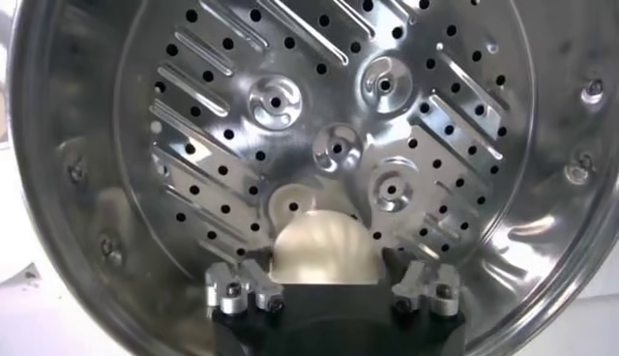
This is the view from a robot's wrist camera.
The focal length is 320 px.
Please report the distance between the lens and the spot at (218, 98).
(1) 6 cm
(2) 9 cm
(3) 13 cm
(4) 20 cm
(4)

Please report the distance between the lens and the spot at (368, 146).
(1) 3 cm
(2) 11 cm
(3) 5 cm
(4) 22 cm
(4)

Please report the distance between the lens and the spot at (529, 323).
(1) 18 cm
(2) 40 cm
(1)

